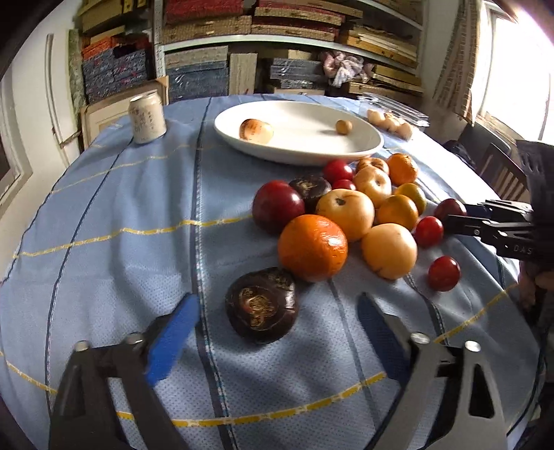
Distance from camera: which is greater, pixel column 325, row 273 or pixel column 193, row 253? pixel column 193, row 253
For my depth test, please say which of pixel column 445, row 266 and pixel column 298, row 53 is the farther object. pixel column 298, row 53
What's the distance to pixel column 168, row 243 from the camera position? 162 millimetres
